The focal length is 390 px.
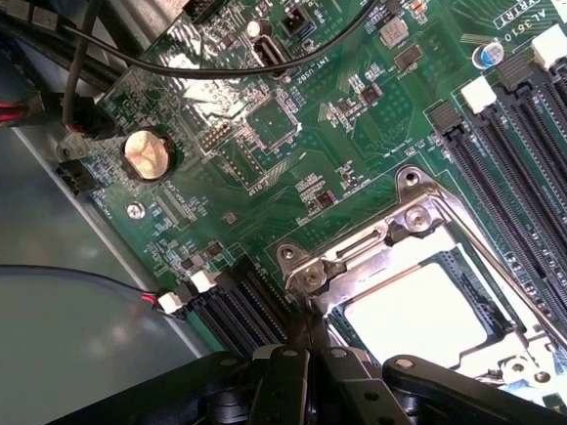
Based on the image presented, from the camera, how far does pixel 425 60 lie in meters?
0.13

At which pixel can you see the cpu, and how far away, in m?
(418, 312), 0.146 m

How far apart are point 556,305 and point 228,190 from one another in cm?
13.0

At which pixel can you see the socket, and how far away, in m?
[410, 218], 0.138 m

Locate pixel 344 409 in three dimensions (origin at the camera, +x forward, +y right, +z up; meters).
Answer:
(0.085, 0.014, -0.044)

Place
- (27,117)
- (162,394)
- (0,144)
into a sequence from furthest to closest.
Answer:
1. (0,144)
2. (27,117)
3. (162,394)

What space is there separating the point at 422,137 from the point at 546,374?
10.7 centimetres

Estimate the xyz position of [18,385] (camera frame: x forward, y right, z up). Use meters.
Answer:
(0.114, -0.082, -0.053)

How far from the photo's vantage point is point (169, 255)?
17.5cm

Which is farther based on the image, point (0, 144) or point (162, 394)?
point (0, 144)

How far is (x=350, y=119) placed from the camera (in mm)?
139

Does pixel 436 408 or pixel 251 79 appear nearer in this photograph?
pixel 436 408

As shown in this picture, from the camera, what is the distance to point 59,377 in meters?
0.12

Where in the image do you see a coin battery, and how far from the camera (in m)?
[147,153], 0.156 m

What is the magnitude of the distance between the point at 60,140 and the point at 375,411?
0.559 feet

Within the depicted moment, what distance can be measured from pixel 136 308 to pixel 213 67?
0.348ft

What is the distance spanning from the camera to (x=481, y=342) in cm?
14.5

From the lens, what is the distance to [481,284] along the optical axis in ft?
0.46

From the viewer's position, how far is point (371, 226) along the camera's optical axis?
0.471ft

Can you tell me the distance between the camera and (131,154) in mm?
158
